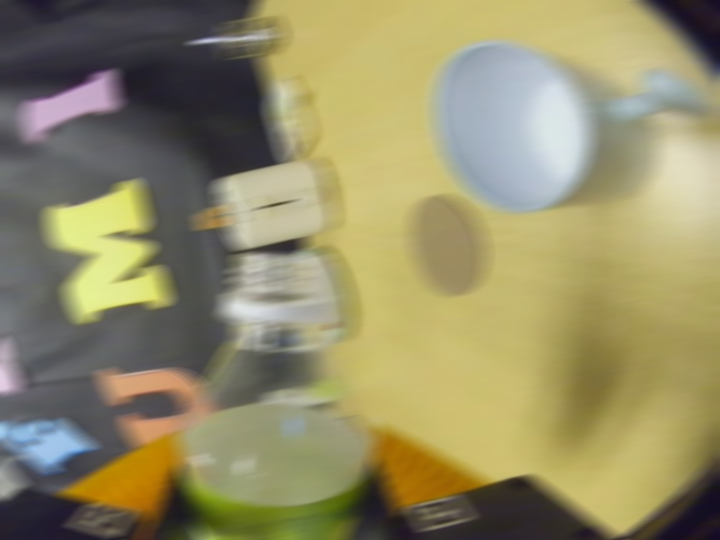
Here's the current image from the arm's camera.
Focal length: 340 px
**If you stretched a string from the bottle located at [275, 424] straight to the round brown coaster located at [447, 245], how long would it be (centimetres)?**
Roughly 30.2 cm in a straight line.

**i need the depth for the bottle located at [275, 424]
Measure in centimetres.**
It's 8.2 cm away.

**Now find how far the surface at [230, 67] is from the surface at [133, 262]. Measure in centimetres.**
Close to 62.5 cm.

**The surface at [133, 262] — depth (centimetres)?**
Roughly 70.3 cm.

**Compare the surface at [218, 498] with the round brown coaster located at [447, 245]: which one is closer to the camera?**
The surface at [218, 498] is closer to the camera.

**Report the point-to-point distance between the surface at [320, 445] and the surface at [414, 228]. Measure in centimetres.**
Around 34.7 cm.

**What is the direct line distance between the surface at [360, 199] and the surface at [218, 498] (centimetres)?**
My estimate is 48.1 cm.

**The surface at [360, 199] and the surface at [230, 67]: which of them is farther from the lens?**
The surface at [230, 67], I'd say.

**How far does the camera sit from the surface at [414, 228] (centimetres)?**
That's 40.3 cm.

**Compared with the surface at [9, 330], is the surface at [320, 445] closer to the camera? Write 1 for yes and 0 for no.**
1

